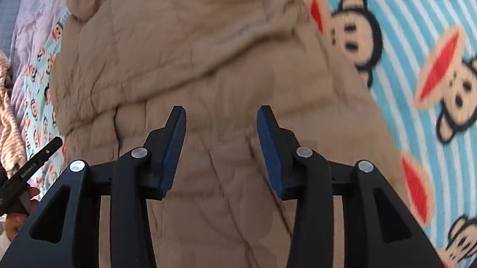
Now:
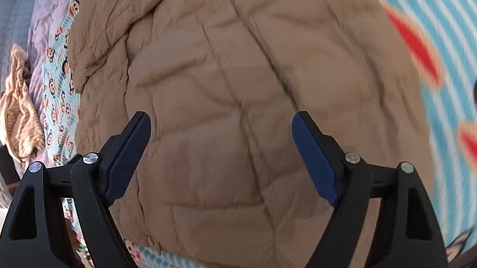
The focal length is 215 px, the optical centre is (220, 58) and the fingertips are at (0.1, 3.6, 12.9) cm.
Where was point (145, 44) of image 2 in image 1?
[137, 134]
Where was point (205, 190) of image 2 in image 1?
out of view
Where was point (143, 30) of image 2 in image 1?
[135, 117]
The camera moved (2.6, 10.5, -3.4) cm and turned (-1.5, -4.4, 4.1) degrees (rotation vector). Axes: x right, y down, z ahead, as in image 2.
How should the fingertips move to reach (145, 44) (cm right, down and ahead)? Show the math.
Same point in image 1: (137, 134)
Lens distortion: too large to triangulate
Depth ≈ 26.4 cm
Right of the camera ≈ -9.7 cm
Down from the camera ≈ -1.8 cm
From the fingertips = (right, down, depth) − fingertips = (-9.7, -1.8, 26.4) − (0.1, 3.6, 12.9) = (-9.8, -5.4, 13.5) cm
Between the fingers? no
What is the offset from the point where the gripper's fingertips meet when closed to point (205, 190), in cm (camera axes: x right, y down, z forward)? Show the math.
Same point in image 1: out of view, so can't triangulate
Depth ≈ 15.6 cm
Right of the camera ≈ -1.2 cm
Down from the camera ≈ 11.2 cm
From the fingertips = (right, down, depth) − fingertips = (-1.2, 11.2, 15.6) − (0.1, 3.6, 12.9) = (-1.3, 7.6, 2.7) cm
Between the fingers? no
